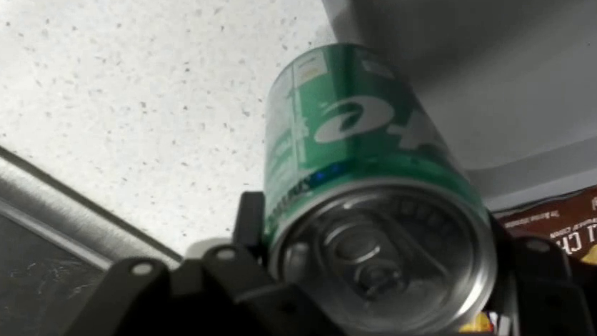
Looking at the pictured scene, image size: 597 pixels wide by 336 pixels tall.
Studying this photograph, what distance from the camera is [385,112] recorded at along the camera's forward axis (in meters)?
0.145

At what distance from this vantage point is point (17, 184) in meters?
0.289

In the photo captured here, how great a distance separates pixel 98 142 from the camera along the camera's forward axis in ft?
0.902

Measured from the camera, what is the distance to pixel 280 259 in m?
0.134

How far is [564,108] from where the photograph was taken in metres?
0.275

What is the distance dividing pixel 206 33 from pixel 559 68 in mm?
171

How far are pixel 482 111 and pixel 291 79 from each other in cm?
13.5

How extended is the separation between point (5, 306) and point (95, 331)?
1.713ft

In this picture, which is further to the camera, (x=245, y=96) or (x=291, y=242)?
(x=245, y=96)

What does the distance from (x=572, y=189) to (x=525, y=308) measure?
21.9 centimetres

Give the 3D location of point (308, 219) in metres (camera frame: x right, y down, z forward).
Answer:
(0.002, 0.012, 0.128)

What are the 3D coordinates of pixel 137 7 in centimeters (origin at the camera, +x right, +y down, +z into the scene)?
(-7.4, -7.3, 23.2)

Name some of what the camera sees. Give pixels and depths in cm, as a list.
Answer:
- gray tray (546,39): 25.2 cm
- green Sprite can (366,164): 12.6 cm

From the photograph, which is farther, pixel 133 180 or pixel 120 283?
pixel 133 180

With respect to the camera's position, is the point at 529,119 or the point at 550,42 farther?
the point at 529,119

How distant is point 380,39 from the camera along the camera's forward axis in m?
0.244

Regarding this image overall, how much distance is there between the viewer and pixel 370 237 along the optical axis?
13.2cm

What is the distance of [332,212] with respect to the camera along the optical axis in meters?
0.128
